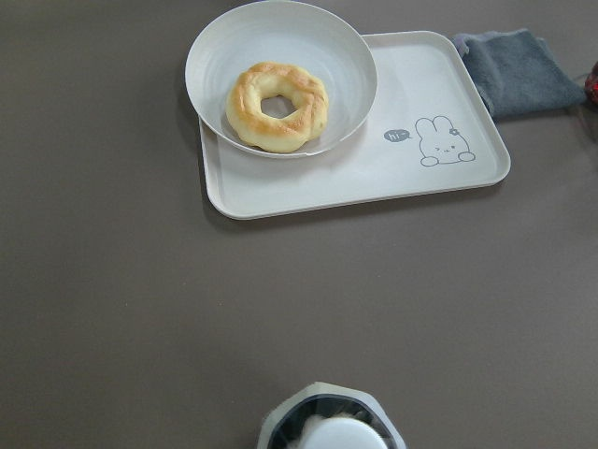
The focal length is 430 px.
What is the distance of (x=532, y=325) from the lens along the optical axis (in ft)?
1.230

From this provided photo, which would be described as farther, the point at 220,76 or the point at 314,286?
the point at 220,76

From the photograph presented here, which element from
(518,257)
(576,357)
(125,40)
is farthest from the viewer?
(125,40)

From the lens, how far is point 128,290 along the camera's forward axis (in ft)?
1.203

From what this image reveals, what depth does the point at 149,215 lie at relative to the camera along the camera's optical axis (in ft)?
1.312

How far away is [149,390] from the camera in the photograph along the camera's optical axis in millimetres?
332

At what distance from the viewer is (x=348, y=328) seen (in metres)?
0.364

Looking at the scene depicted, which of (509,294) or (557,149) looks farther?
(557,149)

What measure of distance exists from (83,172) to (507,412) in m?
0.427

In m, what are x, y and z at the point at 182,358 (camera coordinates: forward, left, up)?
(0.345, 0.093, -0.104)

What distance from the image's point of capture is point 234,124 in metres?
0.424

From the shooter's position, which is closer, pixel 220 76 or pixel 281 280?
pixel 281 280

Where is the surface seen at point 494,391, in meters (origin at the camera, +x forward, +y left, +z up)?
(0.348, -0.157, -0.132)

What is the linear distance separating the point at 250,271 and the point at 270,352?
72 mm

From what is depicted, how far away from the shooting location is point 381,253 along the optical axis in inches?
15.63

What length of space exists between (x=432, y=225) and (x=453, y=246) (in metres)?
0.027

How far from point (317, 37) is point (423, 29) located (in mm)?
148

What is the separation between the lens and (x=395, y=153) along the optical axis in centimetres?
44.9

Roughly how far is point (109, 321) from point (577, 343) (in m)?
0.394

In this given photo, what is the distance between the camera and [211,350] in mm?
349

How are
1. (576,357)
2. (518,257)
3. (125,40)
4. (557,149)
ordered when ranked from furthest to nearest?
(125,40), (557,149), (518,257), (576,357)

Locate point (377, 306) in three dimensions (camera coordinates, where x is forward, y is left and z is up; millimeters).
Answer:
(375, -68, -68)

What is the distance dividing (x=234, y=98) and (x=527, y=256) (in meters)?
0.318
